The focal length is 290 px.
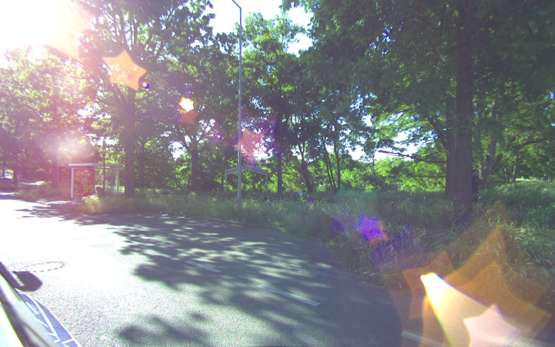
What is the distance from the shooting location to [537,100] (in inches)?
253

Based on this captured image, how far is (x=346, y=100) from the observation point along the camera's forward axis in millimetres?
4633

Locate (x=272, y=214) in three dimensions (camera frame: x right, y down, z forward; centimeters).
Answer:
(-4, 124, 881)

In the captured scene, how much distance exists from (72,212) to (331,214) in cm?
1314

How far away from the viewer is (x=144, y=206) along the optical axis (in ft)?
43.9

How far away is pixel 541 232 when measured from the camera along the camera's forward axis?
14.9ft

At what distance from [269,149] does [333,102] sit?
12.8 m

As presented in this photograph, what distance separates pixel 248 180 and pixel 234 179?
4.79m

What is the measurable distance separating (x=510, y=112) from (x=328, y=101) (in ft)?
16.1

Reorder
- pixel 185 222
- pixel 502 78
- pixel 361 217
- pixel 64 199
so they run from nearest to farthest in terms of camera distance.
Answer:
pixel 502 78 → pixel 361 217 → pixel 185 222 → pixel 64 199

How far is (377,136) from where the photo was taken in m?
26.0

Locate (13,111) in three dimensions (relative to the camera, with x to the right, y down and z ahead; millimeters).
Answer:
(-20282, -4653, 22482)

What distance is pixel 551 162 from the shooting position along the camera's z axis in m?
42.5

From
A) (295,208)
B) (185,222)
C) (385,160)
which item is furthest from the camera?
(385,160)

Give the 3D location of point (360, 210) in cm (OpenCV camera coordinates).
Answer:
(208, 89, 683)

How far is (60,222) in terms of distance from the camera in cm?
1041

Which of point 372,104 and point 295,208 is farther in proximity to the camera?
point 295,208

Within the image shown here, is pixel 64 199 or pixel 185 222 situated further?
pixel 64 199

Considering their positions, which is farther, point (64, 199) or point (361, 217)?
point (64, 199)

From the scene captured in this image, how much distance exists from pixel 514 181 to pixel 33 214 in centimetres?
2193

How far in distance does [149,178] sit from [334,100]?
31.3m

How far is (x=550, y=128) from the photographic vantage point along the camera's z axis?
23.3 m

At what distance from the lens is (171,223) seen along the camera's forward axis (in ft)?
32.8
